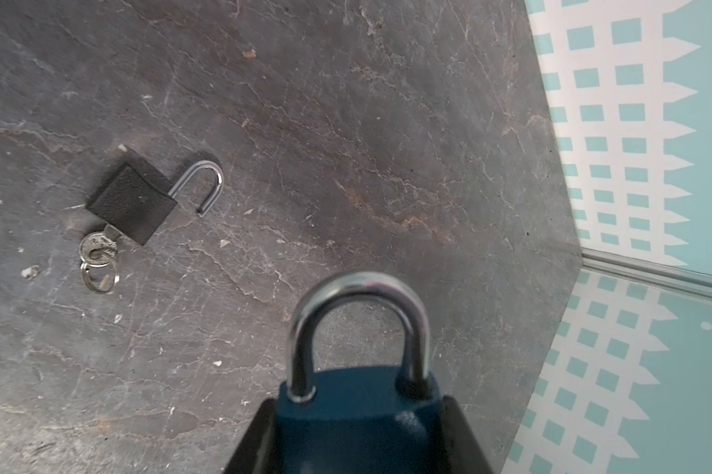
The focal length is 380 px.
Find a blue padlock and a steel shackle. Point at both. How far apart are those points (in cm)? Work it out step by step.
Blue padlock: at (358, 433), depth ≈ 7.9 cm
Steel shackle: at (347, 287), depth ≈ 7.7 cm
Gap across the image ≈ 2.9 cm
Depth gap = 7.9 - 7.7 = 0.2 cm
Total distance = √(gap across the image² + depth gap²) = √(2.9² + 0.2²) = 2.9 cm
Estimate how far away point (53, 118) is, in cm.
17.7
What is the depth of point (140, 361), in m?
0.218
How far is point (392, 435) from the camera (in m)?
0.079
